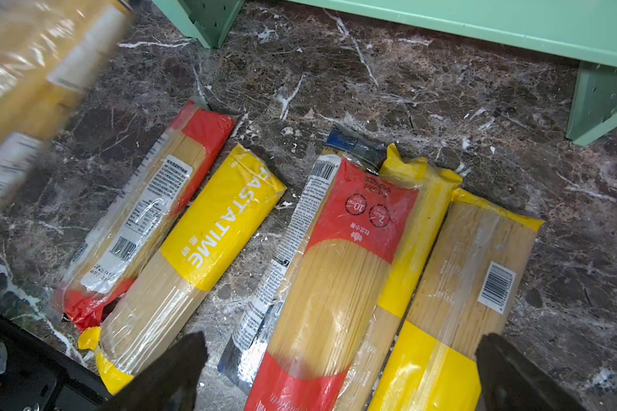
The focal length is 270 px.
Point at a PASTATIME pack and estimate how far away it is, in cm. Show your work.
Location: (213, 235)
Edge pixels: (156, 251), (207, 292)
Apparent size = √((207 - 156)² + (292 - 251)²) = 65 px
Physical size ≈ 7.5 cm
Depth = focal length × physical size / apparent size = 270 × 7.5 / 65 = 31.2 cm
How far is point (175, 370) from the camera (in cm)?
7.7
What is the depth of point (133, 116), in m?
0.41
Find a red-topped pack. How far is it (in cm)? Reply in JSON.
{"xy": [342, 277], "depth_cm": 24.5}
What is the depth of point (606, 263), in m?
0.28
